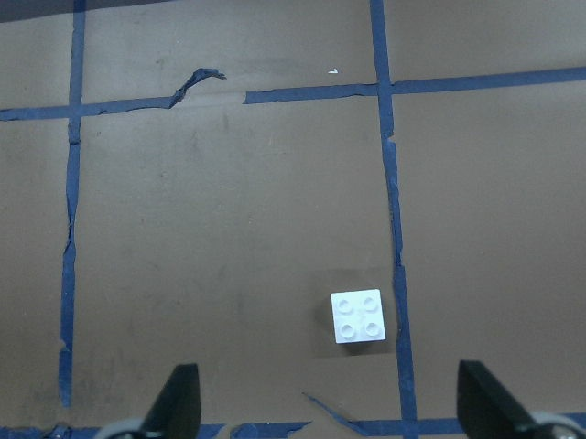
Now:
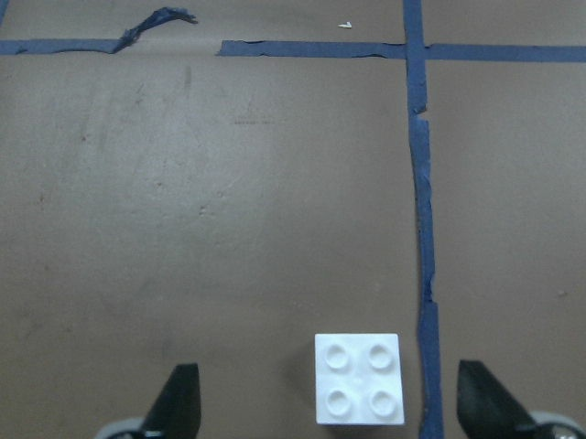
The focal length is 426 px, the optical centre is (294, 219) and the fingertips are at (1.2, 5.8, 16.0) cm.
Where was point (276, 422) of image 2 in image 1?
[312, 344]
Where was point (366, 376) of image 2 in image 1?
[362, 315]
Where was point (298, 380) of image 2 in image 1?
[322, 319]
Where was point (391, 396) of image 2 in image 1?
[377, 325]
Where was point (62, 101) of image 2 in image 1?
[141, 149]
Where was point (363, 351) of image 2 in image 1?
[360, 301]
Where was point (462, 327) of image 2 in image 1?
[420, 280]
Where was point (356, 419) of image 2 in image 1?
[358, 338]
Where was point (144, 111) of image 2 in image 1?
[200, 151]
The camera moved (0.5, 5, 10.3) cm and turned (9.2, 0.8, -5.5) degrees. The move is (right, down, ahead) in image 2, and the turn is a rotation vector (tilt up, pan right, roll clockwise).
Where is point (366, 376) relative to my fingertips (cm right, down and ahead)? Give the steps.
Same point in image 1: (362, 315)
Lens distortion: small
Corrected for the turn = (362, 315) rotated by (-9.2, -0.8, 5.5) degrees = (346, 396)
Disparity in x = 346 − 366 = -20 px
Pixels from centre = 346 − 294 = 52 px
Depth = (focal length × move right − pixels from centre × move ahead) ÷ disparity = (426 × 0.5 − 52 × 10.3) ÷ (-20) = (213 − 535.6) ÷ (-20) = -322.6 ÷ (-20) = 16.1 cm
Right of the camera = (x − centre x) × depth ÷ focal length = (366 − 294) × 16.1 ÷ 426 = 2.7 cm
Down from the camera = (y − centre y) × depth ÷ focal length = (376 − 219) × 16.1 ÷ 426 = 5.9 cm
Offset = (right, down, depth) − fingertips = (2.7, 5.9, 16.1) − (1.2, 5.8, 16.0) = (1.5, 0.1, 0.1) cm
Between the fingers? yes
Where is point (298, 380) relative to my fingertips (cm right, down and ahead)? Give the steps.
Same point in image 1: (322, 319)
Lens distortion: small, but the parallax is too slight for a reliable depth
Depth by eye ≈ 17.9 cm
Right of the camera = (x − centre x) × depth ÷ focal length = (298 − 294) × 17.9 ÷ 426 = 0.2 cm
Down from the camera = (y − centre y) × depth ÷ focal length = (380 − 219) × 17.9 ÷ 426 = 6.8 cm
Offset = (right, down, depth) − fingertips = (0.2, 6.8, 17.9) − (1.2, 5.8, 16.0) = (-1.0, 1.0, 1.9) cm
Between the fingers? no
